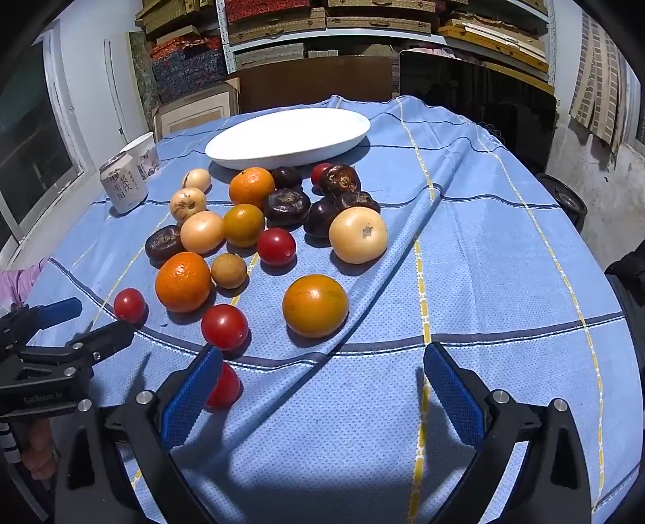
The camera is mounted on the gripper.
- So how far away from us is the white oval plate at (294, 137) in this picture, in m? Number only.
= 0.371
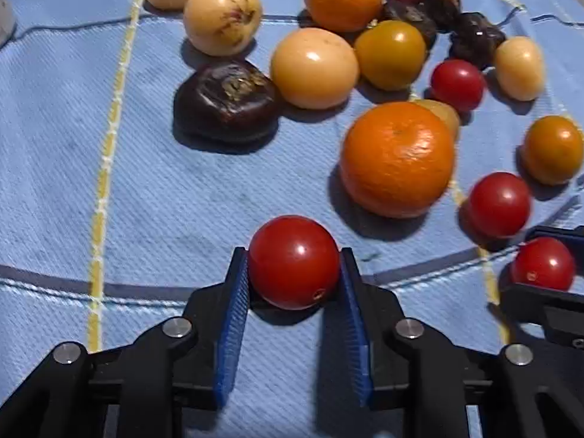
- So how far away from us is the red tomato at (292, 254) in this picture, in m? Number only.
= 0.104
